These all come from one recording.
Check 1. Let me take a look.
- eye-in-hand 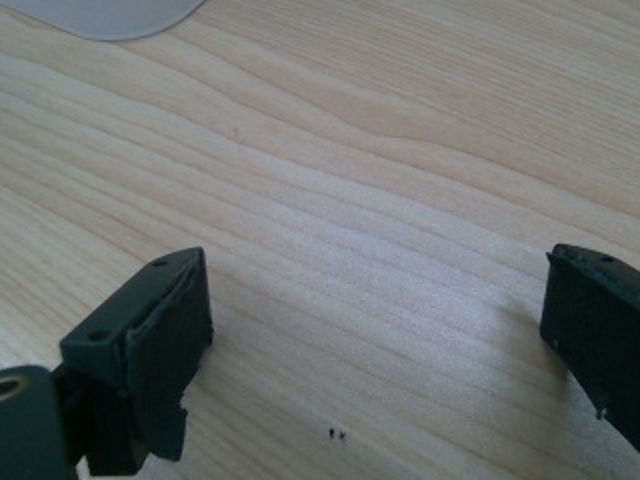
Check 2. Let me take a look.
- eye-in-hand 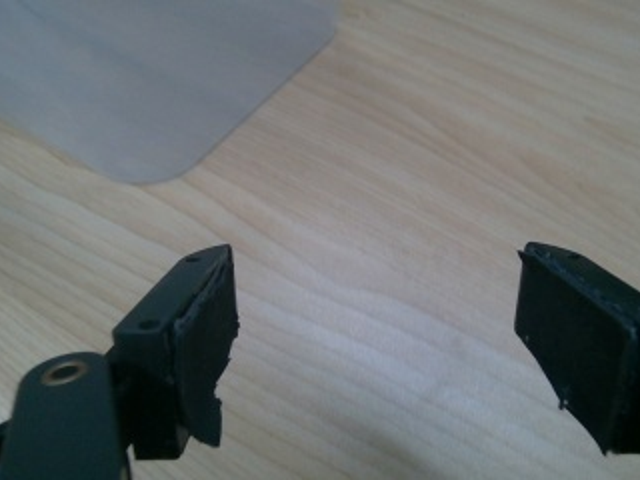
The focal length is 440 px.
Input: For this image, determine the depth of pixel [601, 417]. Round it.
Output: Around 7 centimeters.
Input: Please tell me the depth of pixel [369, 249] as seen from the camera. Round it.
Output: It's roughly 18 centimeters from the lens.
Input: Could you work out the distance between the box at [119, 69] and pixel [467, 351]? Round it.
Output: ~22 centimeters
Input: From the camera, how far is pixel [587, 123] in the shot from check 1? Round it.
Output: The depth is 13 centimeters.
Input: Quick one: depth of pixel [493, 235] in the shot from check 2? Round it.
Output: Its depth is about 19 centimeters.
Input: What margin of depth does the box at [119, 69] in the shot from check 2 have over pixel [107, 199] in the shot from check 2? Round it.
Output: The gap is 5 centimeters.
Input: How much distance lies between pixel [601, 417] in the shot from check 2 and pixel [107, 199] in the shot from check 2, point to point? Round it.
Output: Just about 19 centimeters.
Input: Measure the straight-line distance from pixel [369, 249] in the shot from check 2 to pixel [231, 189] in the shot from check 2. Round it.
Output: About 7 centimeters.
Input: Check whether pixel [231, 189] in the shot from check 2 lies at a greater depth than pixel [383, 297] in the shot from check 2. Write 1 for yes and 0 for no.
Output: 1
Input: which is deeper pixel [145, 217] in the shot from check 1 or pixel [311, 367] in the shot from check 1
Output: Farther: pixel [145, 217] in the shot from check 1
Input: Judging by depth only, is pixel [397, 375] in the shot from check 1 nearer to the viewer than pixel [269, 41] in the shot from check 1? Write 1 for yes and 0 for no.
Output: 1
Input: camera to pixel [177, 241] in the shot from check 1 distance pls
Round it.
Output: 11 centimeters, roughly.
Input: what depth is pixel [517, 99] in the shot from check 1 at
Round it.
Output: It's 14 centimeters away.
